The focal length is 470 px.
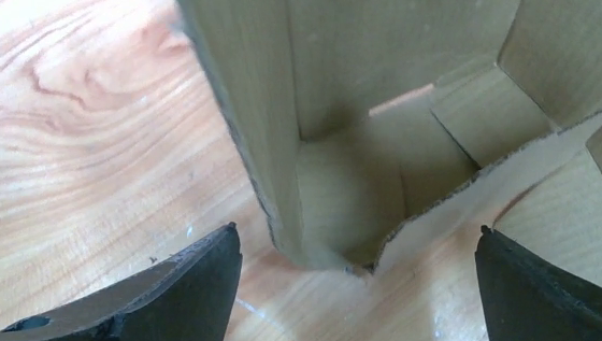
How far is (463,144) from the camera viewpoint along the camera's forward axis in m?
0.17

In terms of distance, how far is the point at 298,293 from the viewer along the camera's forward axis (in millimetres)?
162

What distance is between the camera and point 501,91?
18.0 centimetres

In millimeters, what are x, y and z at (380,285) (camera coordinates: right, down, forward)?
(29, 41, 164)

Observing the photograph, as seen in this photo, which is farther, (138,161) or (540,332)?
(138,161)

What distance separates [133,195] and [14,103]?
0.05 m

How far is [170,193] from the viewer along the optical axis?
0.552 ft

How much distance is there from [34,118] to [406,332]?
0.15 meters

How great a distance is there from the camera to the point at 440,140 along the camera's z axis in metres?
0.18

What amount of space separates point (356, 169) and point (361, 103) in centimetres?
2.4

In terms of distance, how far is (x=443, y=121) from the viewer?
0.581 ft

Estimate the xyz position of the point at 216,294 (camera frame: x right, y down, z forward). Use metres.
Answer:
(-0.022, 0.033, 0.128)

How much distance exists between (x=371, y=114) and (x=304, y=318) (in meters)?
0.08

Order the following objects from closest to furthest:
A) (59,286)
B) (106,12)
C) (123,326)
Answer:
(123,326) < (59,286) < (106,12)

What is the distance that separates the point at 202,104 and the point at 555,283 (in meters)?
0.13

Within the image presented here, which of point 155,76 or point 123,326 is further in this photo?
point 155,76

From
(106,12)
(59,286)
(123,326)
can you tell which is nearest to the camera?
(123,326)

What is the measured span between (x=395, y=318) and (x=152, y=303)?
0.10 meters

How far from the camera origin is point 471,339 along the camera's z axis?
161 millimetres

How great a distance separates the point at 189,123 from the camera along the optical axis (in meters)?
0.17

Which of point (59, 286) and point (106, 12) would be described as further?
point (106, 12)

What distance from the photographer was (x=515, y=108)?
17.8 cm

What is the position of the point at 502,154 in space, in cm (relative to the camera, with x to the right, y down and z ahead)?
(7.8, -0.6, 17.2)
